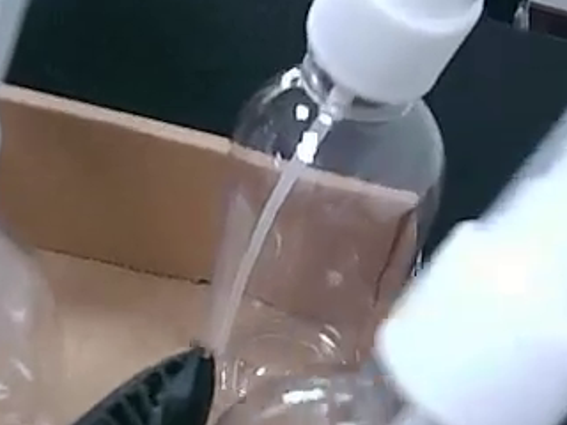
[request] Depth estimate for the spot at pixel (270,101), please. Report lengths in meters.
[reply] 0.145 meters
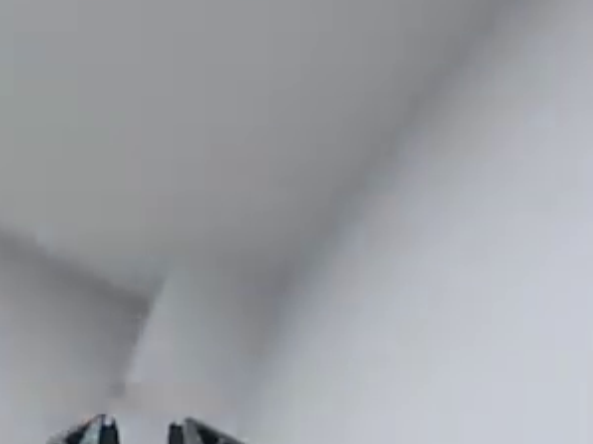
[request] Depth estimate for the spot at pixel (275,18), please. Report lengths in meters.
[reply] 1.082 meters
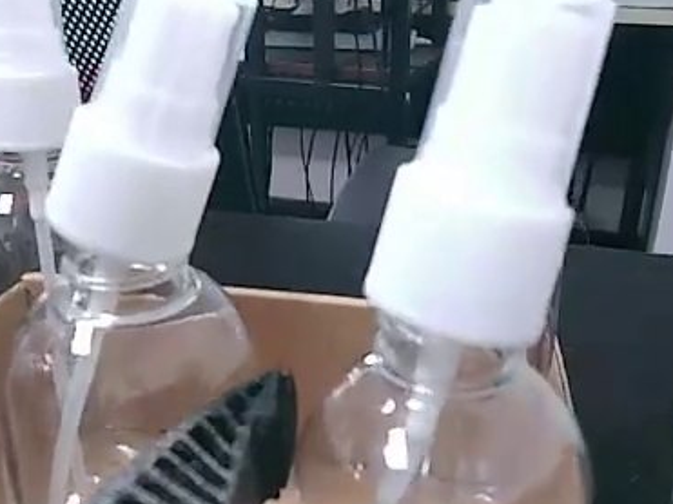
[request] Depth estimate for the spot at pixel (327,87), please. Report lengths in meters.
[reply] 1.365 meters
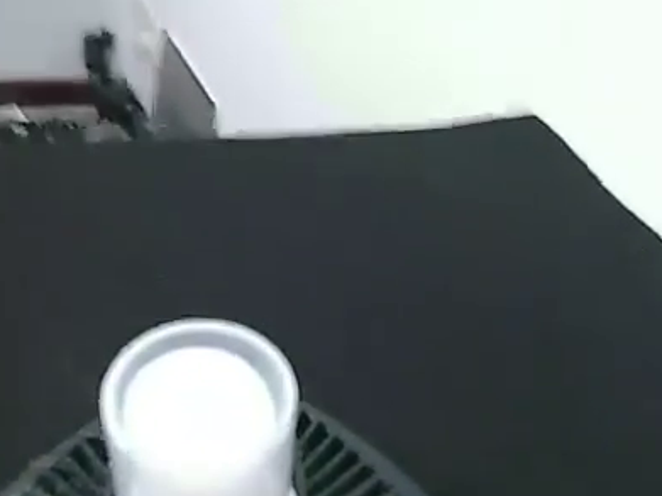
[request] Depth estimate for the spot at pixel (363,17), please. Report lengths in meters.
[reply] 0.791 meters
